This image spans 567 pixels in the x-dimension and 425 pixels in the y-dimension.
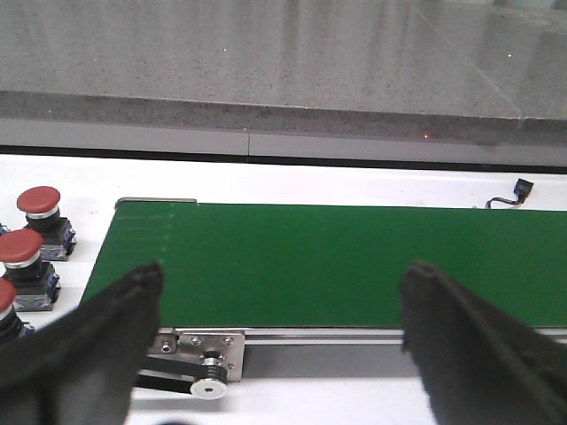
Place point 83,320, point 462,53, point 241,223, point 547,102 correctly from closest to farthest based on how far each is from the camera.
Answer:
point 83,320 → point 241,223 → point 547,102 → point 462,53

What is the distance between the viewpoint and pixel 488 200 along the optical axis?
0.602 m

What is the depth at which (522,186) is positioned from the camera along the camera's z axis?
61.6 centimetres

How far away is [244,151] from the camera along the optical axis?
63.0cm

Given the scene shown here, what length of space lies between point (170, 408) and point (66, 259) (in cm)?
20.6

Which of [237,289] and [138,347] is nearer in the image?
[138,347]

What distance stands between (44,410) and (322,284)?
0.314 meters

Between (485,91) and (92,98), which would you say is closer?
(92,98)

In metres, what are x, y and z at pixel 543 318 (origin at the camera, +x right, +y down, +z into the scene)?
(0.213, 0.103, 0.361)

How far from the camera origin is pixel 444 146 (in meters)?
0.639

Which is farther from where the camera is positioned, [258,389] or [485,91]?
[485,91]

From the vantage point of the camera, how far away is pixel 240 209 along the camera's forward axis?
0.442 meters

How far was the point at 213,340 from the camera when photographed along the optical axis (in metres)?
0.330

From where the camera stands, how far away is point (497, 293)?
378 mm

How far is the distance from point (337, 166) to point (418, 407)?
1.177ft

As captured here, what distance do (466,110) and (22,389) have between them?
24.98 inches

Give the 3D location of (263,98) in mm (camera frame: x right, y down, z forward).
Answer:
(-28, -127, 585)

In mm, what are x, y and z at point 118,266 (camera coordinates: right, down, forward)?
(-142, 62, 372)

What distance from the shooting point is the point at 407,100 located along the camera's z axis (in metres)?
0.618

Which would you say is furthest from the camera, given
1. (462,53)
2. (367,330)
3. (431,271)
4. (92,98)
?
(462,53)

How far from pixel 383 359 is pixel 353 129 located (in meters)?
0.313

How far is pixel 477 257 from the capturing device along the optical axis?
16.23 inches

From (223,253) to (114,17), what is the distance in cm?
60.4
